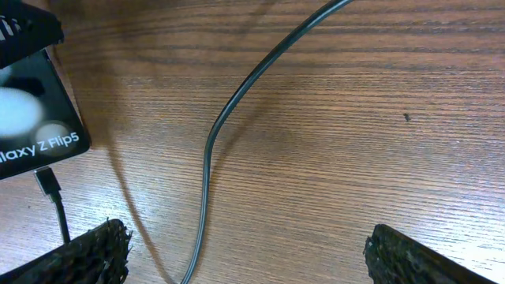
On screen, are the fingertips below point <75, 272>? No.
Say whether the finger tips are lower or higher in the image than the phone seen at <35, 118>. In the image, the finger tips appear lower than the phone seen at <35, 118>.
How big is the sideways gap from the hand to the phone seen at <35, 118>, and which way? Something like 15.3 cm left.
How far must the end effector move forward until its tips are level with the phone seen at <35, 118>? Approx. 9.7 cm.
